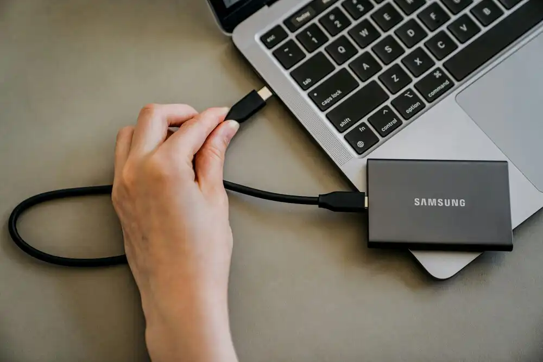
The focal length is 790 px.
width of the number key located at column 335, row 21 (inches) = 0.7
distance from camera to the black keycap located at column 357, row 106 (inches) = 19.4
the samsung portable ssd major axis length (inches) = 3.3
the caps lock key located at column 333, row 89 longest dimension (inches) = 1.1
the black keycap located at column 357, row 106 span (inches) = 1.5
